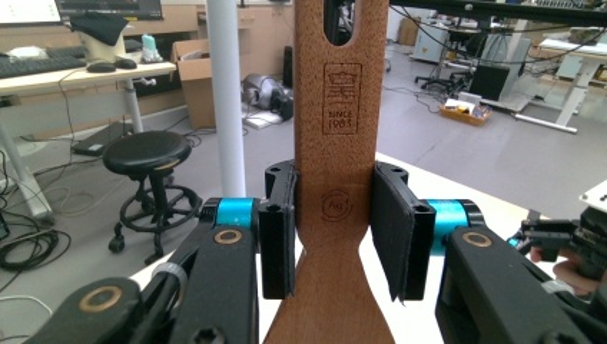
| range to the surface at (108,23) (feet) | 4.4 |
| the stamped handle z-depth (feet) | 0.3 |
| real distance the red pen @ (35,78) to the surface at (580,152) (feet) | not found |
